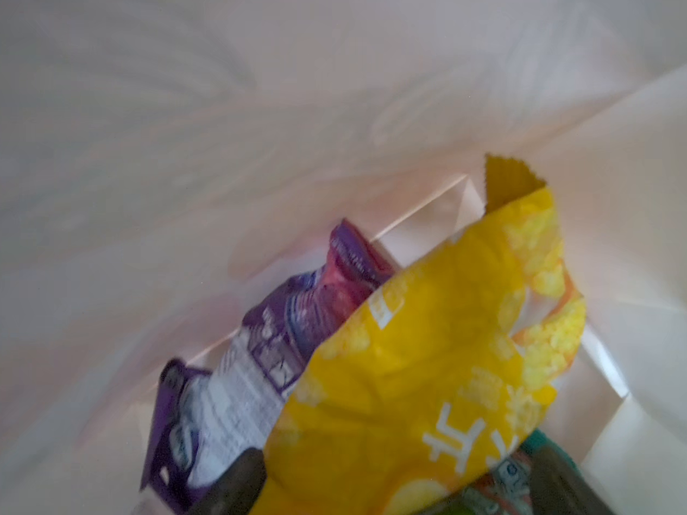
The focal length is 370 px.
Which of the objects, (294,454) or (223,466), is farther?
(223,466)

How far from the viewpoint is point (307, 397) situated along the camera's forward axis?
9.7 cm

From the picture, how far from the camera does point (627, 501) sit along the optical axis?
144 millimetres

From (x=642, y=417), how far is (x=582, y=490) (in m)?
0.132

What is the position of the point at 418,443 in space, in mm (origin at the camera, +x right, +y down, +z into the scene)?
(19, 43, 89)

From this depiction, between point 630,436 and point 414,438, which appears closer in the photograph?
point 414,438

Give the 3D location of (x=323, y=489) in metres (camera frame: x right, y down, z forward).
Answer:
(-0.004, 0.052, 0.090)

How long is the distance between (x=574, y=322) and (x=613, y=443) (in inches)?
4.44

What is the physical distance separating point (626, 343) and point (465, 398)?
15.1cm

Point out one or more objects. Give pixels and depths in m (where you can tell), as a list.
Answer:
- yellow packet (422, 362): 0.091 m
- purple packet (275, 339)

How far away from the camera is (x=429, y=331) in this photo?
9.2cm

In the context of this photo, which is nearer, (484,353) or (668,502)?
(484,353)

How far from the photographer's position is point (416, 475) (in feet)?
0.288

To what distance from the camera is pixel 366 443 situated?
0.091 m

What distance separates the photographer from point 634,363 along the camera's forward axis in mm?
170

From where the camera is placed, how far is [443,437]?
8.8 cm

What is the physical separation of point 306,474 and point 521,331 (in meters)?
0.063

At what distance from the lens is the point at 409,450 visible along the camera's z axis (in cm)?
8.9
